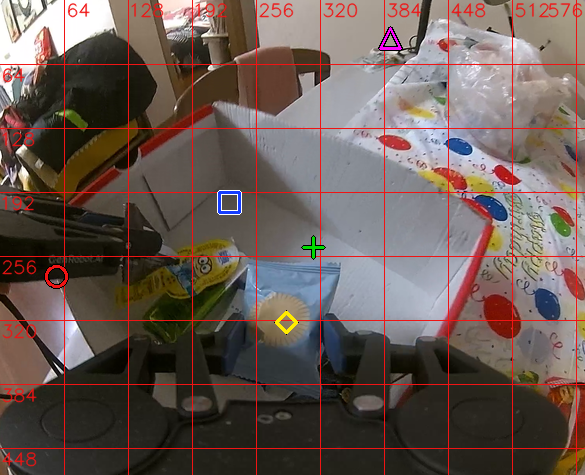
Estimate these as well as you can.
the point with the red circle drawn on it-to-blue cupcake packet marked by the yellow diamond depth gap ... 5 centimetres
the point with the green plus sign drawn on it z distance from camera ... 29 centimetres
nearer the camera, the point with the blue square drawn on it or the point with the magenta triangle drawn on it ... the point with the blue square drawn on it
